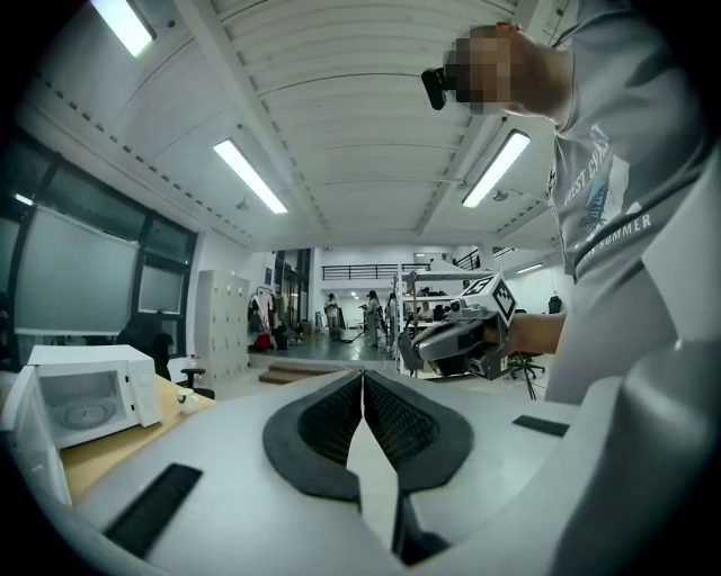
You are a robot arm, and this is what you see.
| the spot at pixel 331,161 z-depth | 68.4 inches |
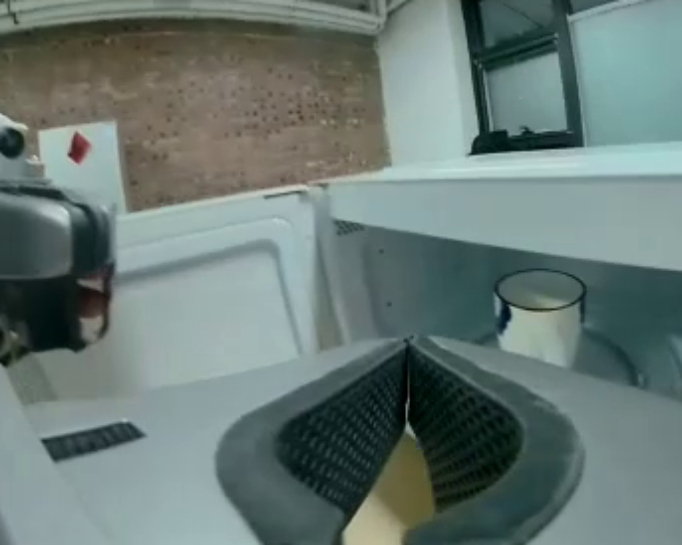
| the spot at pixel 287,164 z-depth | 113.7 inches |
